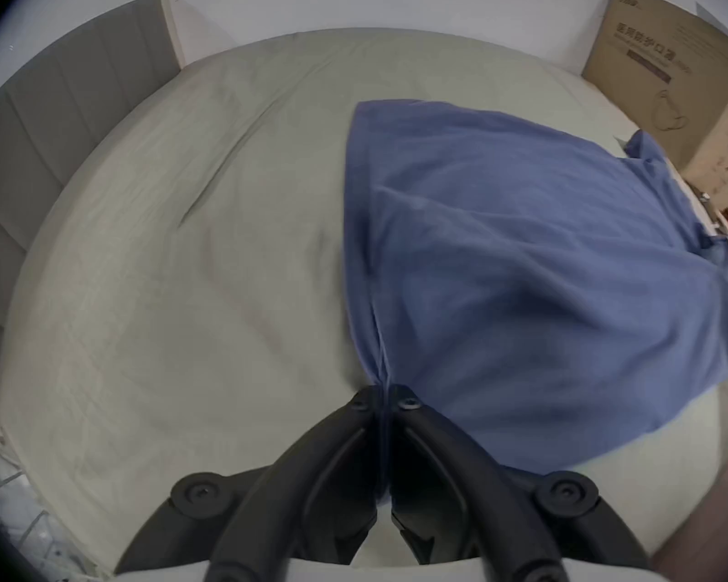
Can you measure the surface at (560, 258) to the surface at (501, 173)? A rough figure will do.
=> 91 millimetres
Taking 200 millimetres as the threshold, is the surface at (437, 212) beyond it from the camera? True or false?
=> false
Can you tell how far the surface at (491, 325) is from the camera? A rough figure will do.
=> 141 millimetres
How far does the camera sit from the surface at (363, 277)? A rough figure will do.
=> 155 millimetres
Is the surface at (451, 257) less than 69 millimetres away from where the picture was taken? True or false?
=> false
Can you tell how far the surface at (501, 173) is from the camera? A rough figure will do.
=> 190 millimetres
